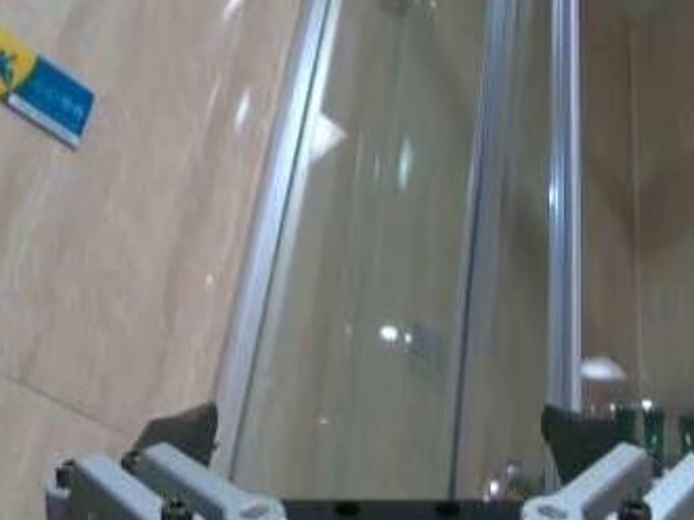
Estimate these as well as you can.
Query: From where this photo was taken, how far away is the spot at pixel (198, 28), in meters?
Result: Roughly 0.900 meters.
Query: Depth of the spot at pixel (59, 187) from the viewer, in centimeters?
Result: Roughly 75.4 centimeters.
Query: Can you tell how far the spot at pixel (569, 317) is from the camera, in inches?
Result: Roughly 19.1 inches.
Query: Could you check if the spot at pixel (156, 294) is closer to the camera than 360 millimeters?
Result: No.
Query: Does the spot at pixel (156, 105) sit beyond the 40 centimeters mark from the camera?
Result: Yes.
